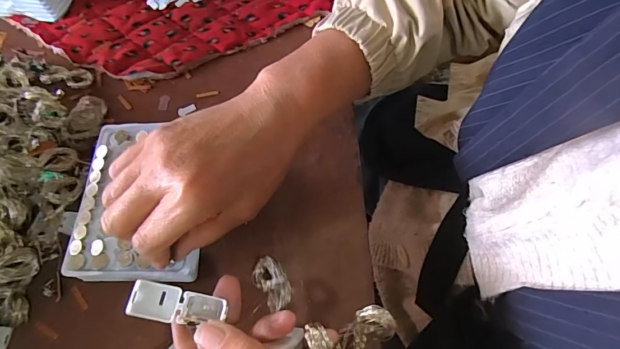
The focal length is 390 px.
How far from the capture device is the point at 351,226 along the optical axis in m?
0.322

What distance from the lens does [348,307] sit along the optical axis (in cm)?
29.2

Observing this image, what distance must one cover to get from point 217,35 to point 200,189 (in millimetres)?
244

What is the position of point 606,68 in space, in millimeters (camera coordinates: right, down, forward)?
(137, -49, 178)

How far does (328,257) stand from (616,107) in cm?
20.8

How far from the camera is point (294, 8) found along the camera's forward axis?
42.7 centimetres

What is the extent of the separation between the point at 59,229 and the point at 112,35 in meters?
0.216

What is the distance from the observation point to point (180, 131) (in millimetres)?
244

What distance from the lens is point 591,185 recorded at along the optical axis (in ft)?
0.670

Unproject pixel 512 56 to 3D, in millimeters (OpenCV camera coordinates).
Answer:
(127, -74, 244)

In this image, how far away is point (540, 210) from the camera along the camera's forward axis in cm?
23.0

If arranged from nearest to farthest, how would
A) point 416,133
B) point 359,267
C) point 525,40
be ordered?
point 525,40 → point 359,267 → point 416,133

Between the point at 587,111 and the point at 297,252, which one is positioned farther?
the point at 297,252

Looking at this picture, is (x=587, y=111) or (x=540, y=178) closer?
(x=587, y=111)

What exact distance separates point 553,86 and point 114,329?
334mm

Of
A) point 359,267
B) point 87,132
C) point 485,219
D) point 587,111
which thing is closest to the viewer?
point 587,111

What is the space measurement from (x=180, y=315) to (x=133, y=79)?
0.266m

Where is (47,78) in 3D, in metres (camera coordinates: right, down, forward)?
(-0.263, -0.096, 0.387)

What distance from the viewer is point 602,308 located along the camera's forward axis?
0.602ft

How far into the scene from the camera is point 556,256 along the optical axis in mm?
227

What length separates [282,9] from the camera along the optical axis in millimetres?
427

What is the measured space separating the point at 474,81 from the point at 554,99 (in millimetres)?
354

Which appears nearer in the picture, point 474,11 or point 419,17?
point 419,17
